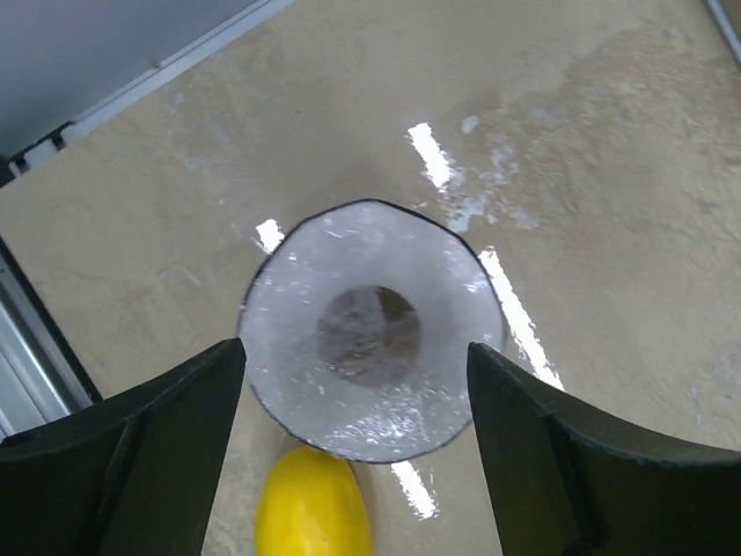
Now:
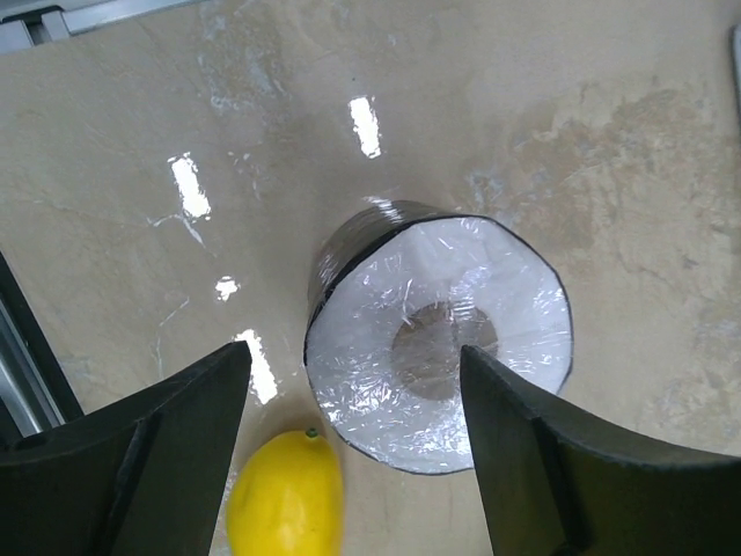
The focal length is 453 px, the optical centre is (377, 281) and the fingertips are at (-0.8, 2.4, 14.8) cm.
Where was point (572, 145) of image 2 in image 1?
[528, 115]
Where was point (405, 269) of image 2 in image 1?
[304, 264]
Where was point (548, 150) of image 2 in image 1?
[502, 126]
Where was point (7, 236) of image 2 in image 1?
[57, 308]
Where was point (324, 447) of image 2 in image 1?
[328, 457]
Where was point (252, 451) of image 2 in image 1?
[270, 468]
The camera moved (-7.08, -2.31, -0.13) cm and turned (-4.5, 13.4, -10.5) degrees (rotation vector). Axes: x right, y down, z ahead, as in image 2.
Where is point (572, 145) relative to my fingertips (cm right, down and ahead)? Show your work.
Match in image 1: (528, 115)
Lens distortion: small
With the camera's turn undone = (528, 115) rotated by (4.5, -13.4, 10.5) degrees = (450, 104)
Parallax in x = 450 - 572 = -122 px
Pixels from centre = 450 - 377 = 73 px
Depth = (focal length · move right - pixels from centre · move ahead) / parallax = (453 · (-7.08) - 73 · (-0.13)) / (-122) = (-3207.24 - (-9.49)) / (-122) = -3197.75 / (-122) = 26.2 cm
Right of the camera ≈ 11.4 cm
Down from the camera ≈ -8.0 cm
From the fingertips = (right, down, depth) - fingertips = (11.4, -8.0, 26.2) - (-0.8, 2.4, 14.8) = (12.2, -10.4, 11.4) cm
Is that point where the fingertips would close? no
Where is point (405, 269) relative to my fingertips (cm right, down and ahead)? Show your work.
Match in image 1: (304, 264)
Lens distortion: small
With the camera's turn undone = (304, 264) rotated by (4.5, -13.4, 10.5) degrees = (197, 202)
Parallax in x = 197 - 405 = -208 px
Pixels from centre = 197 - 377 = -180 px
Depth = (focal length · move right - pixels from centre · move ahead) / parallax = (453 · (-7.08) - (-180) · (-0.13)) / (-208) = (-3207.24 - 23.4) / (-208) = -3230.64 / (-208) = 15.5 cm
Right of the camera = (x - centre x) · depth / focal length = (405 - 377) · 15.5 / 453 = 1.0 cm
Down from the camera = (y - centre y) · depth / focal length = (269 - 281) · 15.5 / 453 = -0.4 cm
From the fingertips = (right, down, depth) - fingertips = (1.0, -0.4, 15.5) - (-0.8, 2.4, 14.8) = (1.8, -2.8, 0.7) cm
Is that point where the fingertips would close? no
